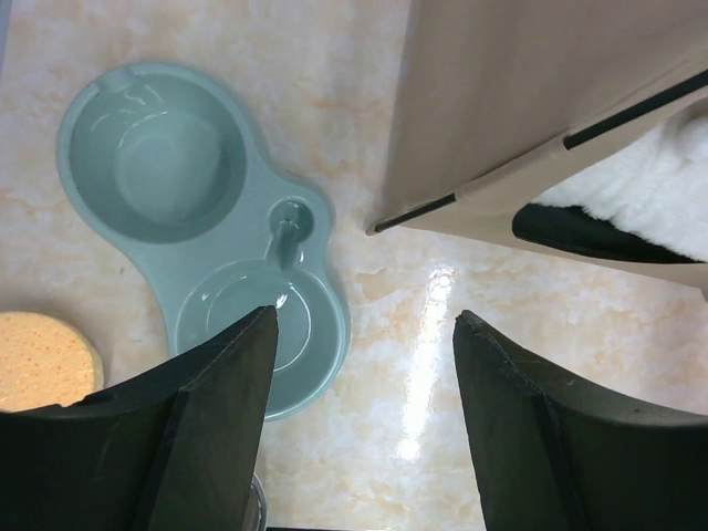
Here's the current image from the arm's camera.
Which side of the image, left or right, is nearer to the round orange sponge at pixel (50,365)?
left
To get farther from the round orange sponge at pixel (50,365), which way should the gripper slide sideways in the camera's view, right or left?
right
